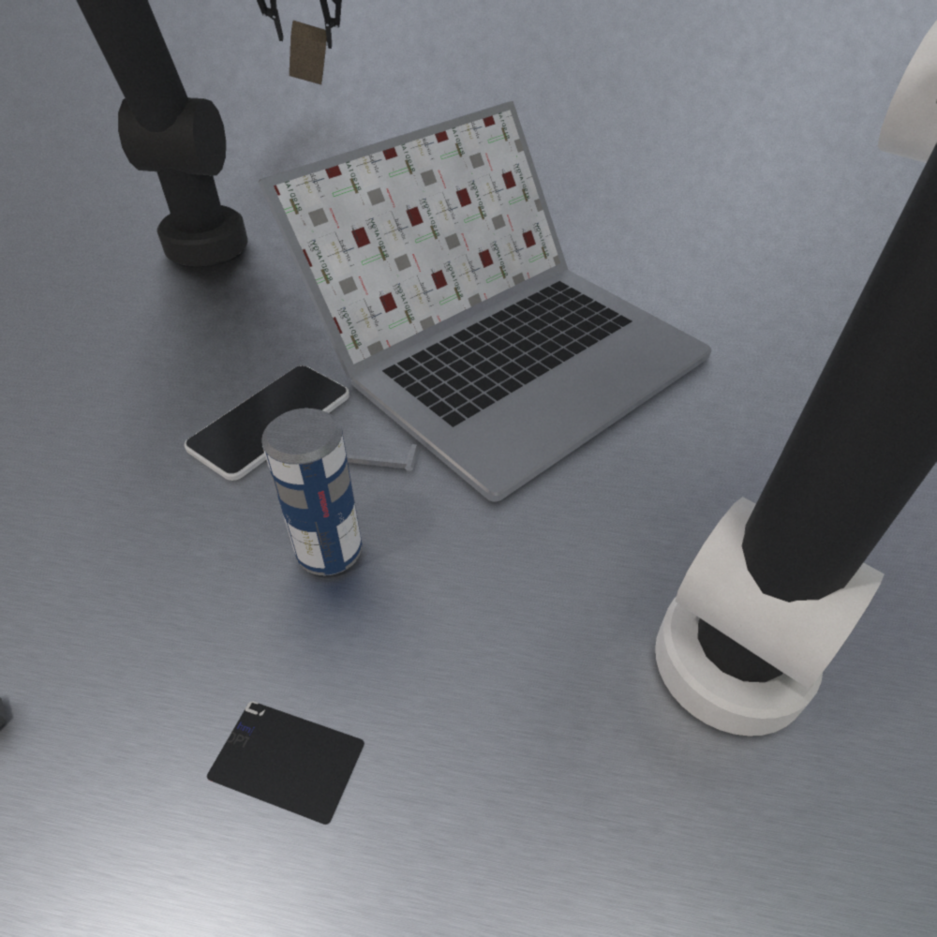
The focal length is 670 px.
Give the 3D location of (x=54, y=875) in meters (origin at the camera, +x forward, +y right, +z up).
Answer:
(0.387, -0.237, -0.234)

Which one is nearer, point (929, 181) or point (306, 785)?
point (929, 181)

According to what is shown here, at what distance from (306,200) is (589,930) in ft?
2.03

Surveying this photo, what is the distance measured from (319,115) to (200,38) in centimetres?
58.1

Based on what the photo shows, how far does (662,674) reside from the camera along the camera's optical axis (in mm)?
467

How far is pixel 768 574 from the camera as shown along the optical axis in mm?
369

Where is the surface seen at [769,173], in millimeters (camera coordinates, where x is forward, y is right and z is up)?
(1054, 471, 460)

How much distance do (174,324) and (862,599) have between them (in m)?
0.71

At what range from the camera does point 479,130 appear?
745 mm

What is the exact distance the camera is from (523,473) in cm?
59.1

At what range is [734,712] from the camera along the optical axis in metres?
0.42

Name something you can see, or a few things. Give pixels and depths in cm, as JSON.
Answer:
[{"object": "laptop", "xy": [468, 300], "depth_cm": 75.2}, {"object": "card", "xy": [287, 762], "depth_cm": 43.1}]

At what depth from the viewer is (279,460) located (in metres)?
0.44

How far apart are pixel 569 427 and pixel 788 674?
30.3 cm

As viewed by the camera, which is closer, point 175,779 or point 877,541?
point 877,541

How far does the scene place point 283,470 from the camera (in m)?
0.44

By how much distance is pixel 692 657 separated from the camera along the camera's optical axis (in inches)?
17.56

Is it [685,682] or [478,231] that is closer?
[685,682]
